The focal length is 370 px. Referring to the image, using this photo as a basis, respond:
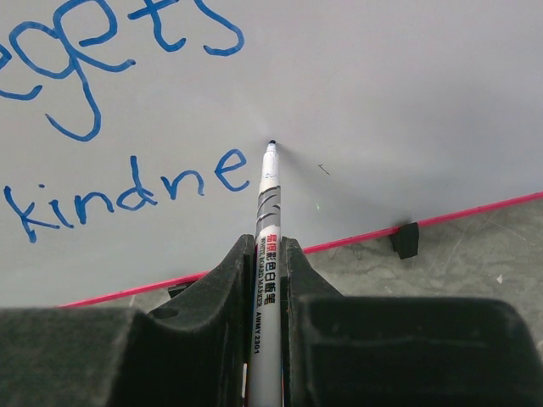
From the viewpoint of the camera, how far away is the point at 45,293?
243 mm

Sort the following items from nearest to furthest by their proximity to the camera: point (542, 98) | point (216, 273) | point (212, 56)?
point (216, 273) → point (212, 56) → point (542, 98)

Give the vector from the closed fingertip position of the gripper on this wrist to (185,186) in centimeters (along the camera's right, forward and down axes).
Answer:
(-4.7, 5.2, -2.7)

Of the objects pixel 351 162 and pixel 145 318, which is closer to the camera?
pixel 145 318

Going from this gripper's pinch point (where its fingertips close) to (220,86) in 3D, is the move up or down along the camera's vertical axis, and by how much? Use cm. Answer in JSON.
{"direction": "up", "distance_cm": 7.1}

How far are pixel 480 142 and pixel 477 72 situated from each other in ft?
0.155

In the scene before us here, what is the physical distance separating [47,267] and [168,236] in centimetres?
7.6

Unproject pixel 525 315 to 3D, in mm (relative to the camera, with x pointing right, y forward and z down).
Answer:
(190, 265, 83)

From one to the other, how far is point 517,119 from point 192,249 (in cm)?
20.6

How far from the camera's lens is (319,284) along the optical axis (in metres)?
0.096

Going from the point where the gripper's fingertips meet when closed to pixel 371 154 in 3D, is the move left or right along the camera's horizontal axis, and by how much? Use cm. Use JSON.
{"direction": "right", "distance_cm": 5.6}

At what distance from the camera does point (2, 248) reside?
0.213 meters

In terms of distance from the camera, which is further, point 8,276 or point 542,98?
point 8,276

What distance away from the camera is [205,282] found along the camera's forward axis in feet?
0.328

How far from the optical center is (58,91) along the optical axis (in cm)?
15.8

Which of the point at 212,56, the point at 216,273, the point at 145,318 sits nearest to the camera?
the point at 145,318

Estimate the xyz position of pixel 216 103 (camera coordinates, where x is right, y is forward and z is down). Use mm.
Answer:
(-25, 171, -47)

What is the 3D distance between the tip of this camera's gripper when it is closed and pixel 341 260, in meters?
0.141

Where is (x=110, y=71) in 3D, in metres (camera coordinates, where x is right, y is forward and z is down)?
(-0.067, 0.156, -0.055)

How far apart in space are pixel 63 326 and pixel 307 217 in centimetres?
20.0

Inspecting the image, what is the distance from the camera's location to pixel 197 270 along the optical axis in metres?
0.250

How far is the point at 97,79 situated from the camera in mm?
157

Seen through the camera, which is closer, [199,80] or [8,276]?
[199,80]

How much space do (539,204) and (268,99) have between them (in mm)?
240

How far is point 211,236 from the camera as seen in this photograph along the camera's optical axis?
229mm

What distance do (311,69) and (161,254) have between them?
145 millimetres

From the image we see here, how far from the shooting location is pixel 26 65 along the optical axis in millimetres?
150
